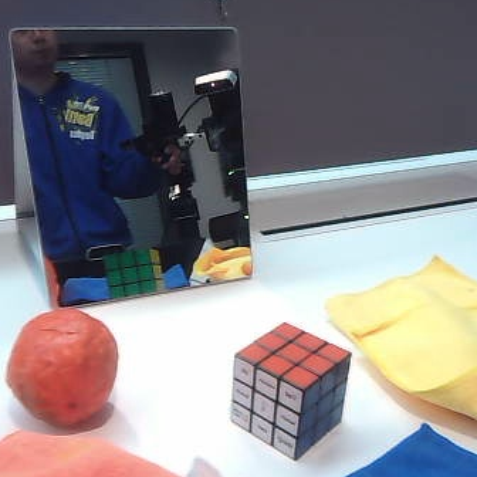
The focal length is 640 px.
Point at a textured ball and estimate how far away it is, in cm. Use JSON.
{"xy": [61, 368], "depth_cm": 40.0}
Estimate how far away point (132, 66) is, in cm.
54.7
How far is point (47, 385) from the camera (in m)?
0.401
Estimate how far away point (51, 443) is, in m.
0.368
